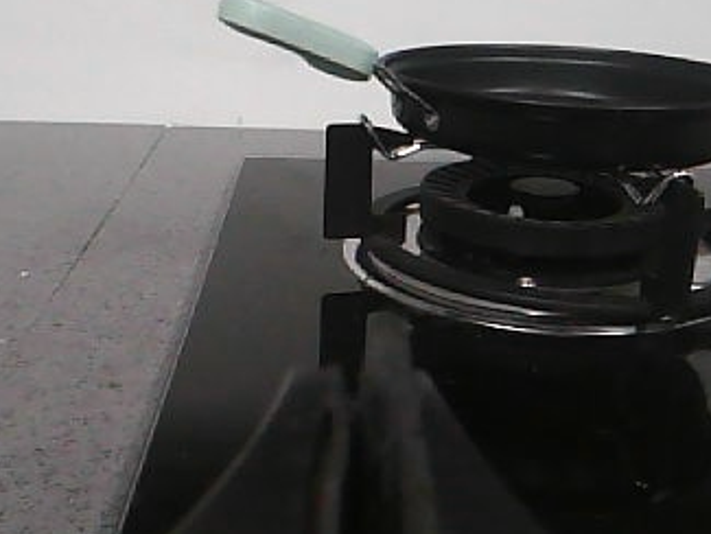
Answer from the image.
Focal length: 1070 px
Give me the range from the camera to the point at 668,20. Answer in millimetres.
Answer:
723 millimetres
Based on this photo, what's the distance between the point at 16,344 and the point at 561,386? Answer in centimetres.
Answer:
20.0 centimetres
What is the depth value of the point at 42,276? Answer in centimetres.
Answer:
47.0 centimetres
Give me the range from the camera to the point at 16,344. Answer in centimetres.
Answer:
40.4 centimetres
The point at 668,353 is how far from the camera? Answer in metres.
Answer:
0.400 metres
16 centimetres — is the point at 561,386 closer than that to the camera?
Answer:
no
